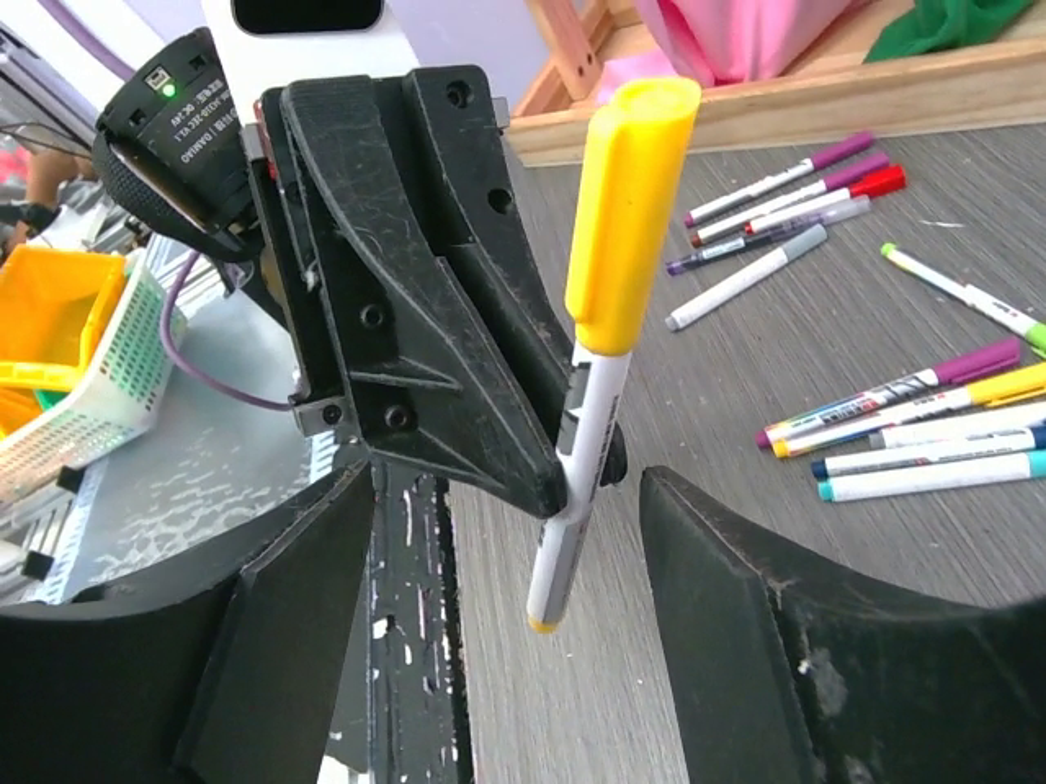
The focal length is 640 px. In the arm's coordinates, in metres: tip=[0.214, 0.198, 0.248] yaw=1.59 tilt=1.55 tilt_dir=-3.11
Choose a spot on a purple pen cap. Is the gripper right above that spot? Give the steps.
Purple pen cap: at (997, 358)
Where the gripper would land: (504, 476)
Offset right in the image ≈ 0.177 m
Offset up in the image ≈ 0.145 m
Image right, in the arm's axes = (cos(yaw), sin(yaw)) = (cos(1.59), sin(1.59)) = (-0.019, 1.000)
Image up, in the arm's axes = (-sin(yaw), cos(yaw)) = (-1.000, -0.019)
Move = offset right · image right + offset up · image up = 0.177 · (-0.019, 1.000) + 0.145 · (-1.000, -0.019) = (-0.148, 0.174) m
New position = tip + move = (0.214, 0.198) + (-0.148, 0.174) = (0.066, 0.372) m
Distance to move = √((-0.148)² + 0.174²) = 0.228 m
Lined up (within 0.02 m)? 0.228 ≥ 0.02, so no
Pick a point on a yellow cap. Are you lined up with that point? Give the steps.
Yellow cap: at (638, 142)
Where the gripper would land: (504, 476)
Offset right in the image ≈ 0.053 m
Offset up in the image ≈ -0.001 m
Image right, in the arm's axes = (cos(yaw), sin(yaw)) = (cos(1.59), sin(1.59)) = (-0.019, 1.000)
Image up, in the arm's axes = (-sin(yaw), cos(yaw)) = (-1.000, -0.019)
Move = offset right · image right + offset up · image up = 0.053 · (-0.019, 1.000) + (-0.001) · (-1.000, -0.019) = (0.000, 0.053) m
New position = tip + move = (0.214, 0.198) + (0.000, 0.053) = (0.214, 0.251) m
Distance to move = √(0.000² + 0.053²) = 0.053 m
Lined up (within 0.02 m)? 0.053 ≥ 0.02, so no
